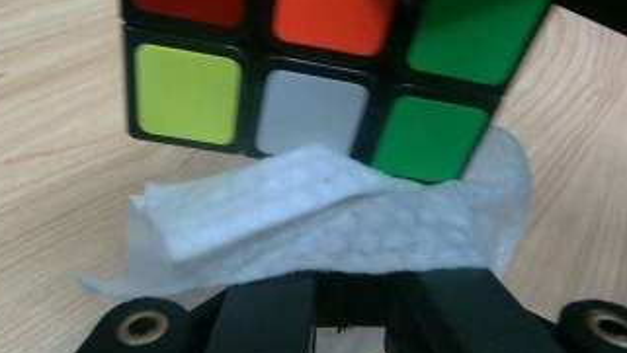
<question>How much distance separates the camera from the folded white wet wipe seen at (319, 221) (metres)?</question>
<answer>approx. 0.072 metres</answer>
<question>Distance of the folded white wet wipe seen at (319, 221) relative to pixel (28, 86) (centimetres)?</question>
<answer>approx. 19.7 centimetres</answer>
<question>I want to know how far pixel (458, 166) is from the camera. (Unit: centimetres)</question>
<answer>approx. 7.1 centimetres</answer>
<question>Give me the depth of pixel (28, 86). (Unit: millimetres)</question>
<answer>approx. 200 millimetres</answer>
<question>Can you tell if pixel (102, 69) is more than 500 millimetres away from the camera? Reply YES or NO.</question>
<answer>NO</answer>
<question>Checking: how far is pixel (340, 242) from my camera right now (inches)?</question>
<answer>approx. 2.8 inches</answer>
